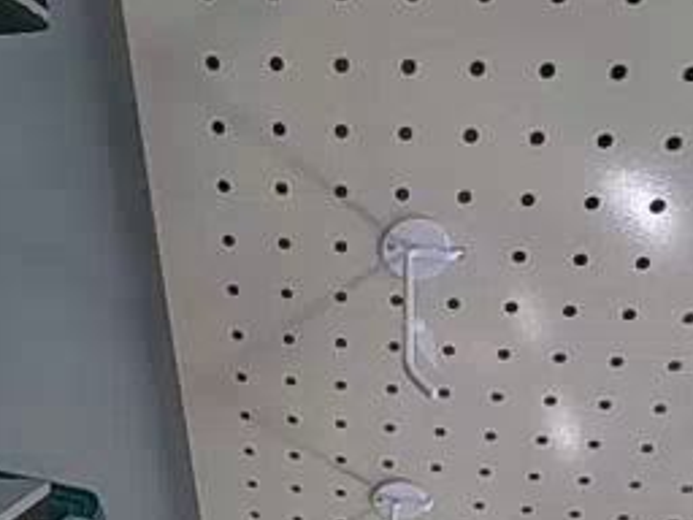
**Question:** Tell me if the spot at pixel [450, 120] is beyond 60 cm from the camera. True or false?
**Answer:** false

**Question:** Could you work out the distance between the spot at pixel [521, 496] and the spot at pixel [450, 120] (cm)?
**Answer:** 23.6 cm

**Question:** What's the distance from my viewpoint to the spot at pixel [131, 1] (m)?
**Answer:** 0.252 m

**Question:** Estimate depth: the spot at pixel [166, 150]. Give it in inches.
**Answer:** 11.1 in

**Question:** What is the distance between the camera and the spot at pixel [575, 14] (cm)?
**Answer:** 23.5 cm

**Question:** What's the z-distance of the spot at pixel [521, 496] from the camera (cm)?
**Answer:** 35.7 cm

